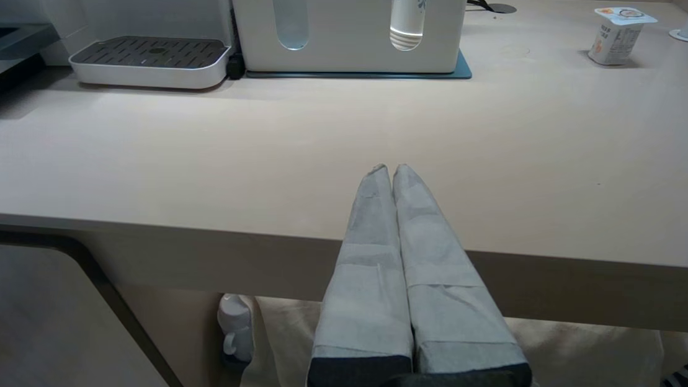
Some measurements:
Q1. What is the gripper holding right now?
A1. The gripper isn't holding anything.

Q2. I'm checking: the point at pixel (620, 36) further than 90 centimeters from the camera?
A2. nope

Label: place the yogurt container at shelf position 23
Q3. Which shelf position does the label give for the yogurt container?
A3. Position 23

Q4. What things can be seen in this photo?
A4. A light countertop, a drip tray, a white holder with oval slots, a small white container, gripper fingers

Q5. quick q: the surface at (262, 35) farther from cam than the surface at (243, 351)?
A5. nope

Q6. Which of the surface at (218, 322) or the surface at (564, 106) is the shorter distance from the camera?
A6. surface at (564, 106)

Q7. Let me know the depth of the surface at (378, 158). Give it in centimetres. Digits only.
A7. 40.3

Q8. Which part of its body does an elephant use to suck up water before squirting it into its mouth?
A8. An elephant uses its trunk.

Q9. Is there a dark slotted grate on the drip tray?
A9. Yes, there is

